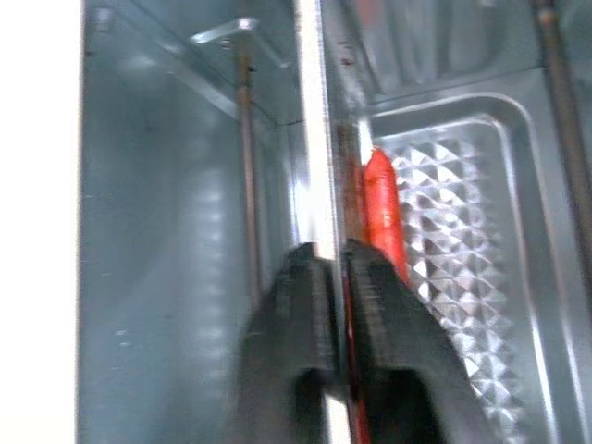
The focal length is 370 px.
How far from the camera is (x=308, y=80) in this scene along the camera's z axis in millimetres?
88

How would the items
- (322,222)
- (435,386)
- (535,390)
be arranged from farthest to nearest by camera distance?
(535,390)
(322,222)
(435,386)

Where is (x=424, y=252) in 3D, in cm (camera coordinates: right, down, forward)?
(9.4, 2.2, 25.7)

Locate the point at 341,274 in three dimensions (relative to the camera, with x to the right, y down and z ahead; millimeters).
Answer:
(11, 11, 78)

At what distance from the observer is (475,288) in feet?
0.81

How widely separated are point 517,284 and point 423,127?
0.12m

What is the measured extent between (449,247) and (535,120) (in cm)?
9.7

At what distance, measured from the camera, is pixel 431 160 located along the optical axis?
0.26m

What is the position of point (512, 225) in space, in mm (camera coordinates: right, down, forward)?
(149, 2, 243)

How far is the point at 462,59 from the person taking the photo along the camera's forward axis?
227mm

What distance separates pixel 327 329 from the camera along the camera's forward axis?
65 millimetres

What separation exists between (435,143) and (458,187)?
3.5 cm

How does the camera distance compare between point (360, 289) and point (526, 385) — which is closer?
point (360, 289)

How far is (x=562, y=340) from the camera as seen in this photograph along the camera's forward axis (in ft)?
0.70

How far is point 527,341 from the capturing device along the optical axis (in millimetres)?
227

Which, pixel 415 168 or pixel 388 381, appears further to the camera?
pixel 415 168

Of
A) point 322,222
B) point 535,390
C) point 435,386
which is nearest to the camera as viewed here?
point 435,386

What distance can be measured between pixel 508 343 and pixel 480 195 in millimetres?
99

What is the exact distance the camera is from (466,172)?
0.833 ft

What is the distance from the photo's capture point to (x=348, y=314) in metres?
0.07

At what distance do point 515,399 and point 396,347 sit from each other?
22.4cm
